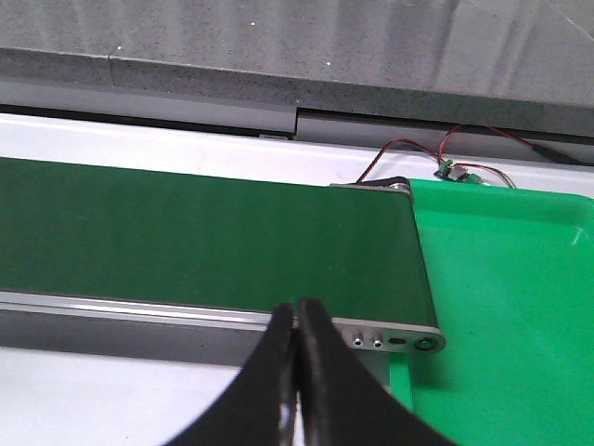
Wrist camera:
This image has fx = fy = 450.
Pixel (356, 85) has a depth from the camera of 21 in.
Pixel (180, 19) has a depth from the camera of 25 in.
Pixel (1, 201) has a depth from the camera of 15 in.
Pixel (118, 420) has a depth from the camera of 13 in.
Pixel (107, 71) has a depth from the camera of 21 in.
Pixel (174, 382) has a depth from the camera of 13 in.
